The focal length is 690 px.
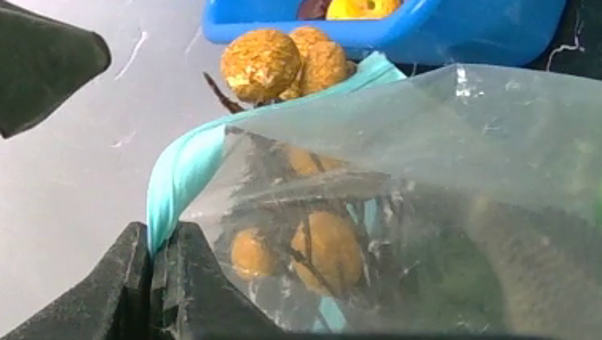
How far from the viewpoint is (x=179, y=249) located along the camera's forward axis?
0.400 ft

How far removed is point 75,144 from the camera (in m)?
0.695

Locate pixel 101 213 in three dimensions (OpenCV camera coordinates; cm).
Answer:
(-21.6, 4.7, 72.5)

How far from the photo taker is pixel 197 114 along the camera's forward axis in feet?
2.471

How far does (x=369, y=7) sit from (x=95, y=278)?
1.547ft

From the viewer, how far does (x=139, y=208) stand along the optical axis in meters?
0.742

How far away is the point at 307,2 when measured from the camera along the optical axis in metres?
0.616

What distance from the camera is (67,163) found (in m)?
0.695

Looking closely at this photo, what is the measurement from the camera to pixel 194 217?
13.9 centimetres

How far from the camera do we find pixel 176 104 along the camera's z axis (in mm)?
739

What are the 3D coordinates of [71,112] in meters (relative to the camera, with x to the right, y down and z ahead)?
(-0.237, -0.059, 0.685)

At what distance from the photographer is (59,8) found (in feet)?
2.159

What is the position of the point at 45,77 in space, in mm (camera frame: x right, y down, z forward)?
(-106, -38, 273)
